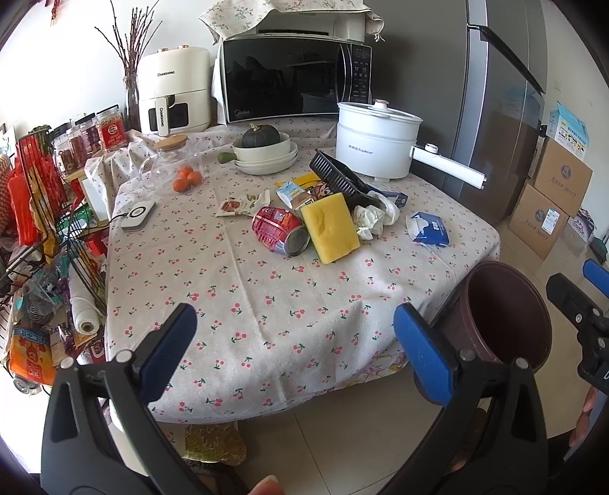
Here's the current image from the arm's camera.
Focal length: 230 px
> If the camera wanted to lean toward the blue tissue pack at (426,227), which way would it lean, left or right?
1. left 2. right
2
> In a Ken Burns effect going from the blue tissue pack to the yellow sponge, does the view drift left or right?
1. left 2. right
1
